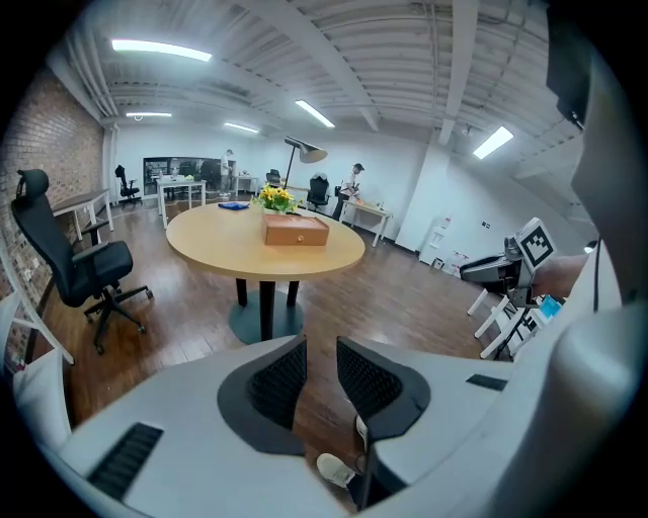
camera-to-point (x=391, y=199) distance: 3.43 meters.
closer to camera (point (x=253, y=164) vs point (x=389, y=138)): Point (x=389, y=138).
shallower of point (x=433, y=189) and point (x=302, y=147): Point (x=302, y=147).
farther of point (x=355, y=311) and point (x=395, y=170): Point (x=395, y=170).
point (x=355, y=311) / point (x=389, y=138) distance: 3.99 meters.
